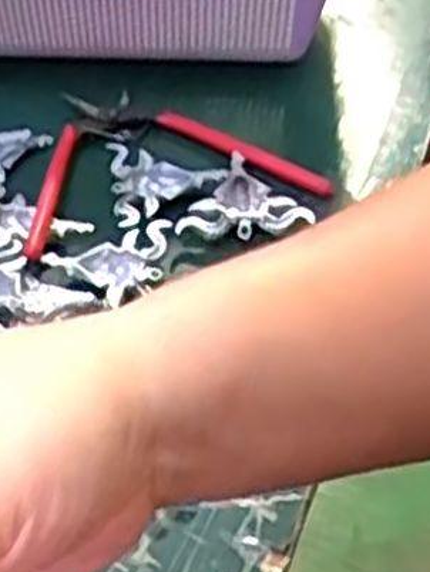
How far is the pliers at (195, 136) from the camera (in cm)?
52.6
